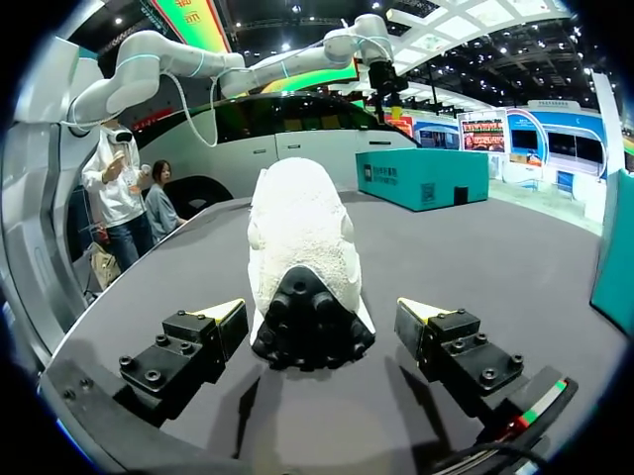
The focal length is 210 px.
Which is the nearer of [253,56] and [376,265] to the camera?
[376,265]

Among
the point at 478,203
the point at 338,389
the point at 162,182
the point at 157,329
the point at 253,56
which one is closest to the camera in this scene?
the point at 338,389

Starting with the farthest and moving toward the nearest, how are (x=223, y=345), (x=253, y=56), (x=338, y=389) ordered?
(x=253, y=56) > (x=338, y=389) > (x=223, y=345)

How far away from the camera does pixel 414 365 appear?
10.6cm

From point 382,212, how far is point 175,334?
45.2 cm

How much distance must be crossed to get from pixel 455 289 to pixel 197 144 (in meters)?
2.872

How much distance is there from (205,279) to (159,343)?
0.214m

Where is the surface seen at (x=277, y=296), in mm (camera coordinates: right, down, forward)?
(-22, 34, 99)

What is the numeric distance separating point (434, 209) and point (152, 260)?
63.0 centimetres

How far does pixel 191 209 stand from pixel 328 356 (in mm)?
2885

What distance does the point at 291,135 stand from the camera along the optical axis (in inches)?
95.11

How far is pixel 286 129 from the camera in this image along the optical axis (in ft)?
7.946

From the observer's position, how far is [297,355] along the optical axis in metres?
0.114

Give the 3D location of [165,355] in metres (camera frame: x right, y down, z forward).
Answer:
(-0.055, 0.045, 0.048)

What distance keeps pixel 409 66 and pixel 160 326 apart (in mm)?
7952

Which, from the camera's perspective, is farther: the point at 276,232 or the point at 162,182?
the point at 162,182

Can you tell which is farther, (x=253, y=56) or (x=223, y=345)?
(x=253, y=56)

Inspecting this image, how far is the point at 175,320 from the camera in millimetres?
67

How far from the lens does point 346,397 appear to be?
94mm

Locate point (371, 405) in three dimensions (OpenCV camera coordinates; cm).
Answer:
(2.9, 10.2, 8.5)

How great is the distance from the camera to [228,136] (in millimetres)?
2271

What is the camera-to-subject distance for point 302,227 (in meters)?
0.104

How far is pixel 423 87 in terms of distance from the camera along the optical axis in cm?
532.2
